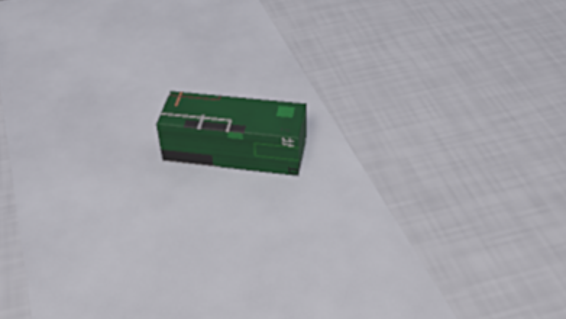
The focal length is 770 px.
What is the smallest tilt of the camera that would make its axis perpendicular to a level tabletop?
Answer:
45°
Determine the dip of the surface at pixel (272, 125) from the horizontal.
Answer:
0°
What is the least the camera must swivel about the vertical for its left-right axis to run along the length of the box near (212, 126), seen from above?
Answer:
10°
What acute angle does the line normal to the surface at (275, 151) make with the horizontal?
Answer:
0°
